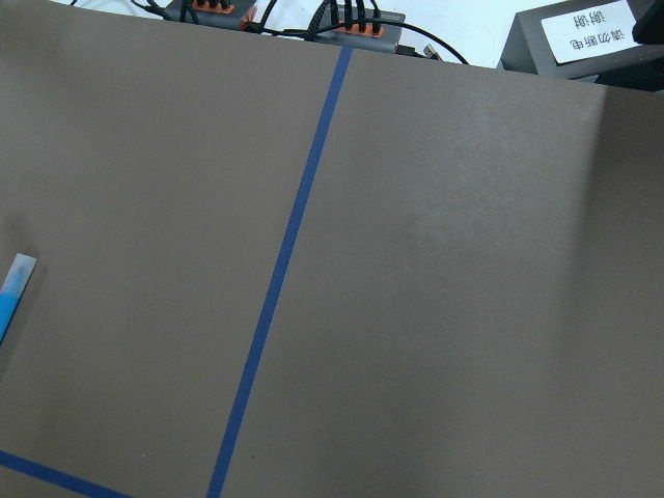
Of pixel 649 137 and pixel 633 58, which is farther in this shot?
pixel 633 58

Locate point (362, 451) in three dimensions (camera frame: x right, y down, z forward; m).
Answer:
(0.022, 0.147, 0.344)

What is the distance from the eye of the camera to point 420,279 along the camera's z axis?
1.210 ft

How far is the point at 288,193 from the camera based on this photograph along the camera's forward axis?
398 mm

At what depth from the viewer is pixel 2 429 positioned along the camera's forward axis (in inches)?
14.87

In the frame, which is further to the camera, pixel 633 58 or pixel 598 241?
pixel 633 58

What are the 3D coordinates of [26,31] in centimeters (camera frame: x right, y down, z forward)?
(-30.2, -21.3, 47.0)

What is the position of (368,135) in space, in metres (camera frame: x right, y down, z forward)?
(0.031, -0.094, 0.402)

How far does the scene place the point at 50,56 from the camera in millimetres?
460

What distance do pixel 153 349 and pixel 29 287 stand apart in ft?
0.413

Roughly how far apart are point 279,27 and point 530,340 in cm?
43.4

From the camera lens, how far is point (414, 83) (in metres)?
0.409

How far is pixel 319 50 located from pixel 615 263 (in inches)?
11.79

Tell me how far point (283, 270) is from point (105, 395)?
170 mm

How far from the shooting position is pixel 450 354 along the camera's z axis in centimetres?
35.3

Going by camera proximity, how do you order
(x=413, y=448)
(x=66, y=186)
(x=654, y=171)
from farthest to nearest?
(x=66, y=186) > (x=654, y=171) > (x=413, y=448)

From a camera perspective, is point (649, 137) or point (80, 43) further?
point (80, 43)

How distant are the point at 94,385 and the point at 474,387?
0.292 metres

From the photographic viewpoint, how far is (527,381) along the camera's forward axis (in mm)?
343

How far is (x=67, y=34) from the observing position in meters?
0.463

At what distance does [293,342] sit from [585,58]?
1.186ft

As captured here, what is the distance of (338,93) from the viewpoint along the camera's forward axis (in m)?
0.415

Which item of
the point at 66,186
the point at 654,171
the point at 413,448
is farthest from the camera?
the point at 66,186
